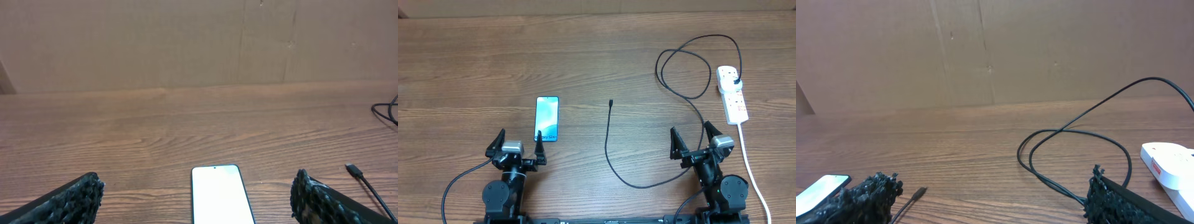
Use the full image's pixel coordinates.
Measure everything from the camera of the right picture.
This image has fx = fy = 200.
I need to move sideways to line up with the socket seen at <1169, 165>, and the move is 0.230 meters to the right.
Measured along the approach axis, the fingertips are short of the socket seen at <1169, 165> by 0.138 meters.
